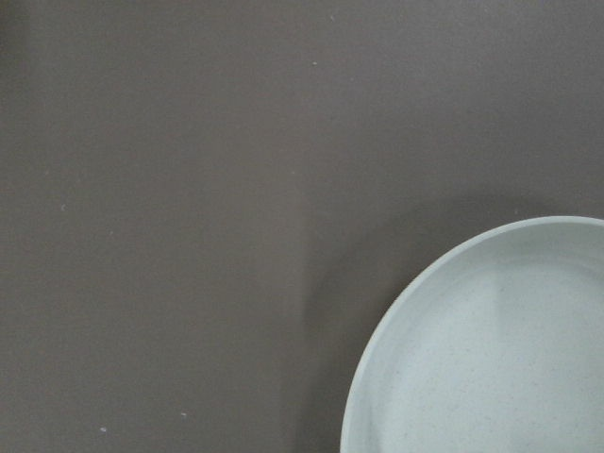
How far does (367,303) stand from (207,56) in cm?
13.9

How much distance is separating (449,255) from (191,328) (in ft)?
0.393

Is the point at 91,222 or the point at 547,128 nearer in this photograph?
the point at 91,222

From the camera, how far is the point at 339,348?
20.8 cm

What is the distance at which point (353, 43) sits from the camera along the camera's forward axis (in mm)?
212

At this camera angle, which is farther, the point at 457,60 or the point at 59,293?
the point at 457,60

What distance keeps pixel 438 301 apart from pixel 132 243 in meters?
0.143

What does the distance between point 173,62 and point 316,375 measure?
0.160 meters

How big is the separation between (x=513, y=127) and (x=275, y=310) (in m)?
0.149

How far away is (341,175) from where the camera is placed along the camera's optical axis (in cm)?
21.0

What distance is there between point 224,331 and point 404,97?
141 mm

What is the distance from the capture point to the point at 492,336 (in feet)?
0.696

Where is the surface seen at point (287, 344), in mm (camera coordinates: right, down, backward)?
(-7, 54, -206)

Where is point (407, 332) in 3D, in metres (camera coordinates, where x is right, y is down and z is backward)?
(0.048, 0.047, -0.200)

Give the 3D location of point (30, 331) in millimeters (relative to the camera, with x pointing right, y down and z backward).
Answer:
(-121, 46, -195)

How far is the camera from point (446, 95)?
8.49 inches

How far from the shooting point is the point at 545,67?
0.221 meters

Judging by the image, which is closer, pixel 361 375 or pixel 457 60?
pixel 361 375

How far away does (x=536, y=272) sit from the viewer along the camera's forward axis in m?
0.213

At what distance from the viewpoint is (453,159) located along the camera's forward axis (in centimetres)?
21.6

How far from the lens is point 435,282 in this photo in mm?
194
